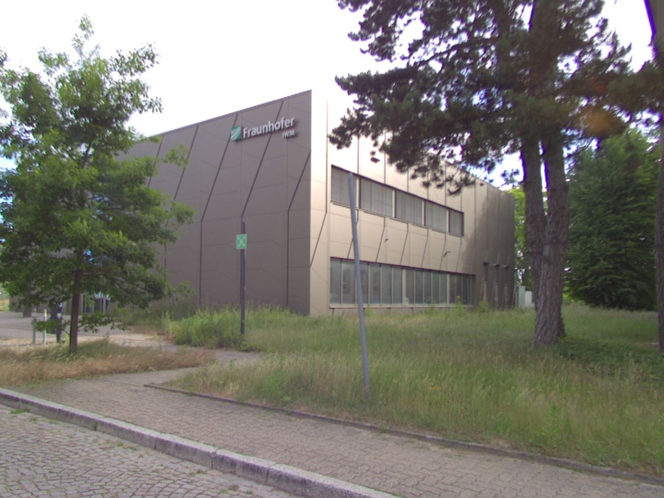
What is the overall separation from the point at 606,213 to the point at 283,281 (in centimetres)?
3292

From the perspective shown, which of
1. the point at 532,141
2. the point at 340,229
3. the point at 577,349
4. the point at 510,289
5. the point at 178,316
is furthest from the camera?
the point at 510,289

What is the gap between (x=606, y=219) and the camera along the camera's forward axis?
46815mm

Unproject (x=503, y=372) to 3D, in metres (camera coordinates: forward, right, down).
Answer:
(8.58, 2.56, 1.83)

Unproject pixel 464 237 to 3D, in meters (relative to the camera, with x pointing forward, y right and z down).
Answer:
(38.16, 8.77, -0.70)

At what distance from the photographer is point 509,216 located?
155ft

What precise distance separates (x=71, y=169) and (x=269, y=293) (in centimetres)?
1476

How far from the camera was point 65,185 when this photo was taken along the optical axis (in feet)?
31.4

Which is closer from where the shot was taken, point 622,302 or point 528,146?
point 528,146

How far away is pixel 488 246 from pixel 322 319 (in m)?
25.1

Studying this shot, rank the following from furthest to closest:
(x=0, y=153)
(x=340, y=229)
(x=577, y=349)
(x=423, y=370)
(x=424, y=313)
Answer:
(x=424, y=313) > (x=340, y=229) > (x=577, y=349) > (x=0, y=153) > (x=423, y=370)

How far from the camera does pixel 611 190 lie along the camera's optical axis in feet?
155

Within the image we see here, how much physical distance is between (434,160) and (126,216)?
7.14 m

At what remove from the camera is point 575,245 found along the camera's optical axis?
42.5ft

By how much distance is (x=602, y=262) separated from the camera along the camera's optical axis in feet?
147

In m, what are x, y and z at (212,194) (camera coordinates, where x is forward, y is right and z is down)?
(26.09, -5.88, -2.63)

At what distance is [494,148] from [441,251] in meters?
25.5

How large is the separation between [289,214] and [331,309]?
462 cm

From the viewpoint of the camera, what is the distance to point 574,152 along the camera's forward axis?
8875mm

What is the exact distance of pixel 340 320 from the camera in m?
21.0

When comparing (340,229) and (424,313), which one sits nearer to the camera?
(340,229)

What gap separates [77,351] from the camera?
11.2 metres

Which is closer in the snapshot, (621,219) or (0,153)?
(0,153)
